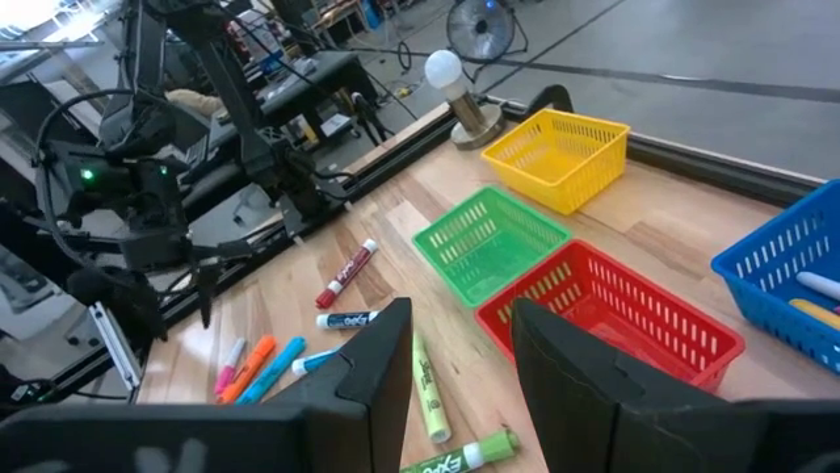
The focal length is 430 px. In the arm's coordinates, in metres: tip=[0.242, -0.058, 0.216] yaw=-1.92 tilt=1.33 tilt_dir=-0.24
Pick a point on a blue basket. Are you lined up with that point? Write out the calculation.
Blue basket: pixel (792, 247)
Spot straight below the gripper: below the picture
Gap right in the picture ≈ 0.190 m
Gap up in the picture ≈ 0.161 m
Picture right, in the arm's axes = (cos(yaw), sin(yaw)) = (cos(-1.92), sin(-1.92)) = (-0.342, -0.940)
Picture up, in the arm's axes = (-sin(yaw), cos(yaw)) = (0.940, -0.342)
Move = gap right * picture right + gap up * picture up = 0.190 * (-0.342, -0.940) + 0.161 * (0.940, -0.342) = (0.086, -0.234) m
Target = tip + move = (0.242, -0.058) + (0.086, -0.234) = (0.328, -0.292) m
Distance to move = sqrt(0.086^2 + (-0.234)^2) = 0.249 m
Lined up (within 0.02 m)? 0.249 >= 0.02, so no
